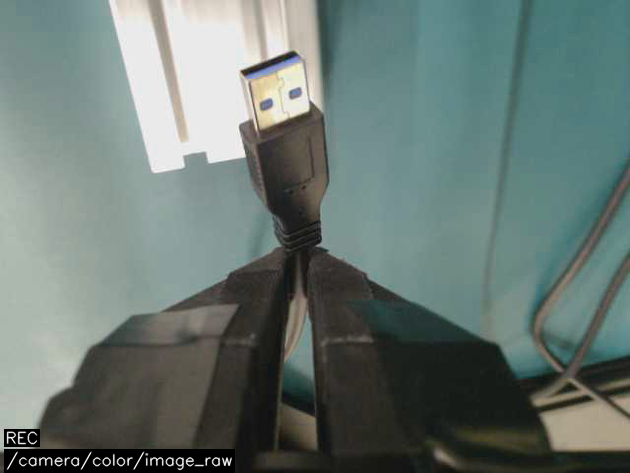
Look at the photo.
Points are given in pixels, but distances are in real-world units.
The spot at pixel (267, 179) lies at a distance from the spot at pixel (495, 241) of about 19.2 centimetres.
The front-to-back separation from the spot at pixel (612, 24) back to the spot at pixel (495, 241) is 5.4 centimetres.
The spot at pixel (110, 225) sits 24.1 centimetres from the camera.
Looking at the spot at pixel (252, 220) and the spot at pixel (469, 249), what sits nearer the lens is the spot at pixel (252, 220).
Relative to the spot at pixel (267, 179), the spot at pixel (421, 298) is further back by 17.7 centimetres.
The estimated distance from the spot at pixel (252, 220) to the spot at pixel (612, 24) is 15.6 centimetres.
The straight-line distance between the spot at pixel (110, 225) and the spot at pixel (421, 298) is 14.7 centimetres.
